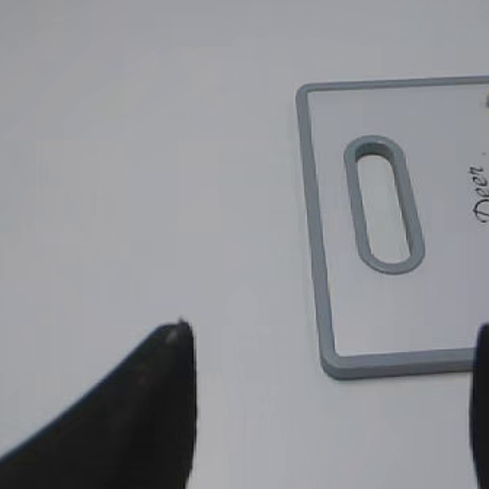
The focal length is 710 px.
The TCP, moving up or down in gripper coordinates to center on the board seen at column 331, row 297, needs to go 12.3cm down.
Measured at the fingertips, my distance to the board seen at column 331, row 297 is 27.9cm.
